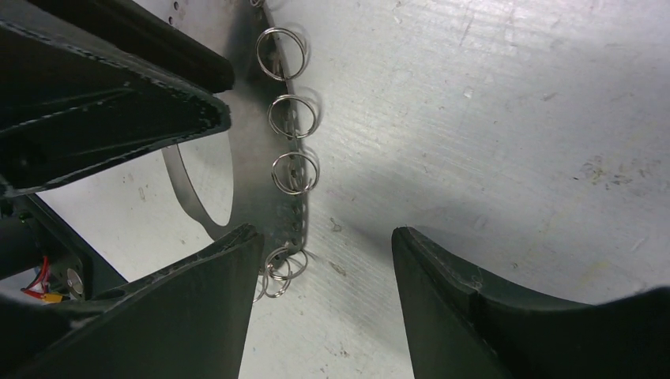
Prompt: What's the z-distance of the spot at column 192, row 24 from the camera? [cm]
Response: 18.7cm.

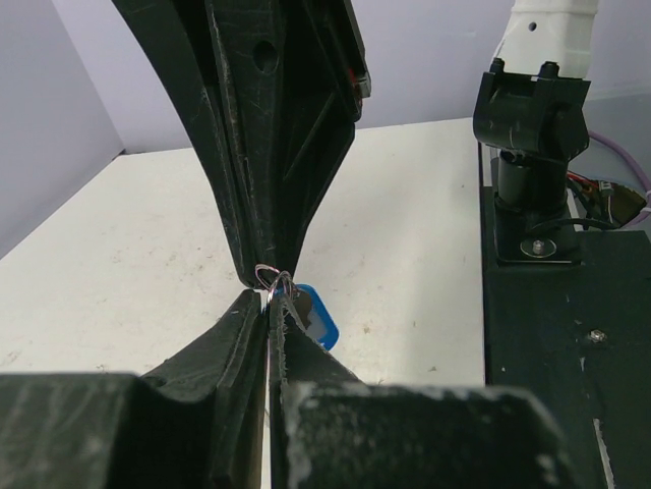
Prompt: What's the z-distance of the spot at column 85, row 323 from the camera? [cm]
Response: 48.7cm.

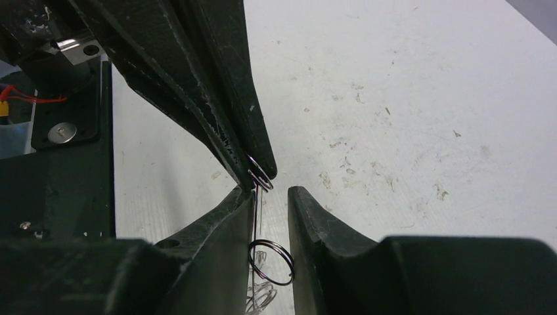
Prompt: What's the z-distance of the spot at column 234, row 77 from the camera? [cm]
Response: 9.2cm.

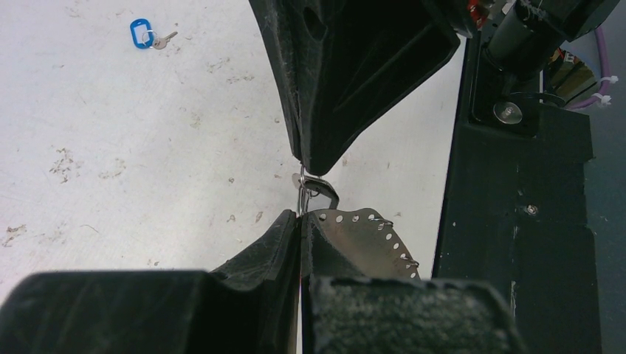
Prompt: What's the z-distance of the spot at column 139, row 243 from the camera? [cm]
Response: 27.0cm.

